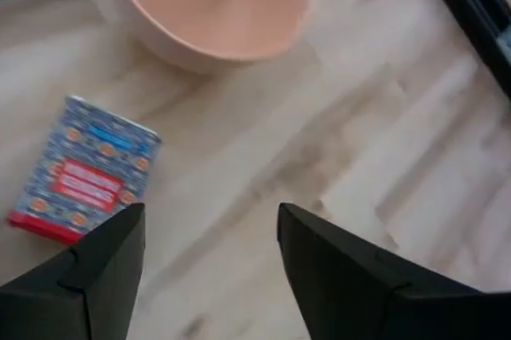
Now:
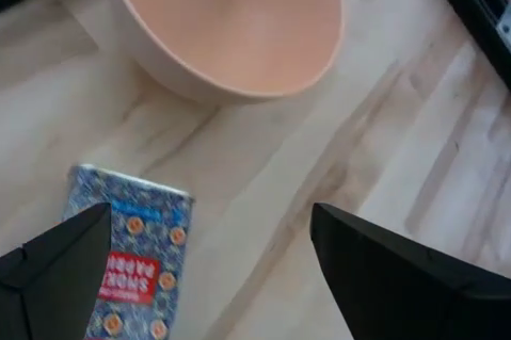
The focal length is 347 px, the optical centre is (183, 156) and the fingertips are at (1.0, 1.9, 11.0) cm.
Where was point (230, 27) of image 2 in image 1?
[221, 13]
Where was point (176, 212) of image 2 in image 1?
[142, 145]
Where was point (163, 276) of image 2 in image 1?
[126, 193]
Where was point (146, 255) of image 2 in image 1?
[113, 174]
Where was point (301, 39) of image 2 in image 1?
[276, 23]
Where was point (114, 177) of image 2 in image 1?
[97, 110]
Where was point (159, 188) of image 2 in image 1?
[133, 124]
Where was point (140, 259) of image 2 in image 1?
[107, 176]
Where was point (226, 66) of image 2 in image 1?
[211, 38]
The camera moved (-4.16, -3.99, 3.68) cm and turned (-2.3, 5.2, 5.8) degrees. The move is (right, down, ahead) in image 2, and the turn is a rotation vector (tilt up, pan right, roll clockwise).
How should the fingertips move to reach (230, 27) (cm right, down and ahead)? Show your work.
Match in image 1: (221, 13)
Lens distortion: small
Corrected for the turn = (221, 13) rotated by (2.3, -5.2, -5.8) degrees = (174, -5)
Parallax in x = 174 - 230 = -56 px
Pixels from centre = 174 - 183 = -9 px
Depth = (focal length * move right - pixels from centre * move ahead) / parallax = (347 * (-4.16) - (-9) * 3.68) / (-56) = (-1443.52 - (-33.12)) / (-56) = -1410.4 / (-56) = 25.2 cm
Right of the camera: about 3.5 cm
Down from the camera: about -9.5 cm
From the fingertips = (right, down, depth) - fingertips = (3.5, -9.5, 25.2) - (1.0, 1.9, 11.0) = (2.5, -11.4, 14.2) cm
Is that point where the fingertips would close? no
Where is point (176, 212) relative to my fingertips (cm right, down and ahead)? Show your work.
Match in image 1: (142, 145)
Lens distortion: small
Corrected for the turn = (142, 145) rotated by (2.3, -5.2, -5.8) degrees = (108, 137)
Parallax in y = 137 - 212 = -75 px
Pixels from centre = 137 - 156 = -19 px
Depth = (focal length * move down - pixels from centre * move ahead) / parallax = (347 * (-3.99) - (-19) * 3.68) / (-75) = (-1384.53 - (-69.92)) / (-75) = -1314.61 / (-75) = 17.5 cm
Right of the camera = (x - centre x) * depth / focal length = (176 - 183) * 17.5 / 347 = -0.4 cm
Down from the camera = (y - centre y) * depth / focal length = (212 - 156) * 17.5 / 347 = 2.8 cm
From the fingertips = (right, down, depth) - fingertips = (-0.4, 2.8, 17.5) - (1.0, 1.9, 11.0) = (-1.4, 0.9, 6.5) cm
Is that point where the fingertips would close? no
